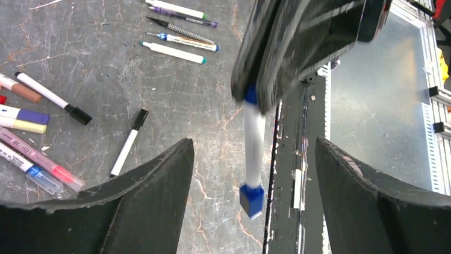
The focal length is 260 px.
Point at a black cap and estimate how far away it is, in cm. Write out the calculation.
Position in the image: (81, 116)
Endpoints: (66, 106), (89, 121)
Size in the image = √((89 - 66)² + (121 - 106)²) = 27 px
Real size ≈ 3.5 cm
Depth = focal length × real size / size in the image = 260 × 3.5 / 27 = 33.7 cm
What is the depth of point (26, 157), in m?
0.318
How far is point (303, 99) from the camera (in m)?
0.544
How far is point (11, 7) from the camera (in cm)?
35.7
